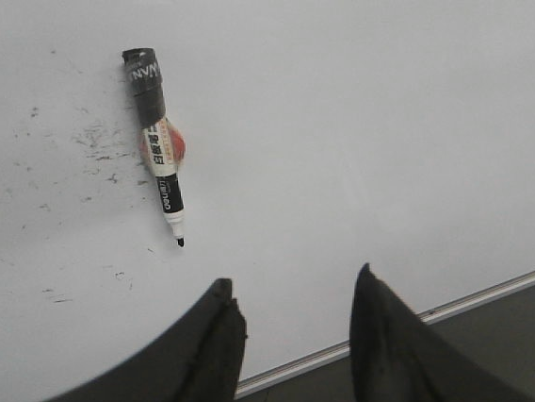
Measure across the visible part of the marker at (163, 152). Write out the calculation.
Real size ≈ 13.1 cm
Opposite edges: (137, 48), (183, 232)
Size in pixels = √((183 - 137)² + (232 - 48)²) = 190 px
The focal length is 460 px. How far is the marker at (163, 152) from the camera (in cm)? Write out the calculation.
Depth = focal length × real size / size in pixels = 460 × 13.1 / 190 = 31.7 cm
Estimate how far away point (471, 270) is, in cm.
46.8
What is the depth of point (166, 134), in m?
0.313
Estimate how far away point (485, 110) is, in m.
0.402
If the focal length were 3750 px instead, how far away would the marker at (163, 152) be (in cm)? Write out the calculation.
Depth = focal length × real size / size in pixels = 3750 × 13.1 / 190 = 258.6 cm
